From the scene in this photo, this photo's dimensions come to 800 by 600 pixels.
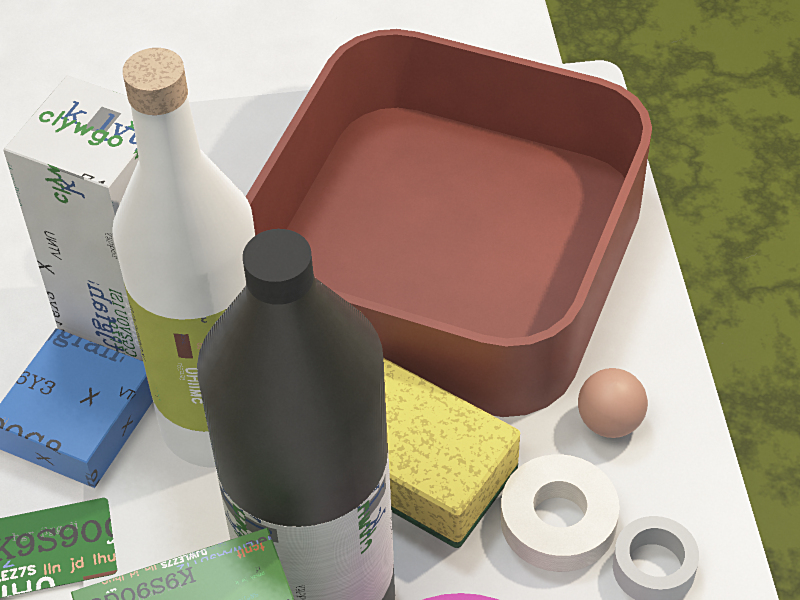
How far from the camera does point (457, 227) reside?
1.127 metres

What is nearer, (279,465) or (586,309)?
(279,465)

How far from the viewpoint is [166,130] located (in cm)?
81.5

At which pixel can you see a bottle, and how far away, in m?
[176, 246], 0.859 m

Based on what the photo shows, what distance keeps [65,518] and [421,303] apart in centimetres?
26.9

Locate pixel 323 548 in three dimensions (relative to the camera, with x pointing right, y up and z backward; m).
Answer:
(-0.039, -0.125, -0.827)

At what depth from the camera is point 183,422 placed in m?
0.979

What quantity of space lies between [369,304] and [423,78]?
9.41 inches

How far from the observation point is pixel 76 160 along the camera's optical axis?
0.917m

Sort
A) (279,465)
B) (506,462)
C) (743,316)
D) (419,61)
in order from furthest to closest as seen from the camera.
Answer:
(743,316)
(419,61)
(506,462)
(279,465)

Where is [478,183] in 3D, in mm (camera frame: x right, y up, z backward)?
(55, 82, -1151)

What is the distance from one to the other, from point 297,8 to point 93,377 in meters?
0.391

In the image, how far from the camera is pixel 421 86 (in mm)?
1176

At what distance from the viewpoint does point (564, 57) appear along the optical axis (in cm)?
213.3

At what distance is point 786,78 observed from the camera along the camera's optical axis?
2101 millimetres

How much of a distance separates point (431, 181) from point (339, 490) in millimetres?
405

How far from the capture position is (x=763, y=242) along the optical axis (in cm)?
193.2

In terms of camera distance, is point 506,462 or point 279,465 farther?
point 506,462
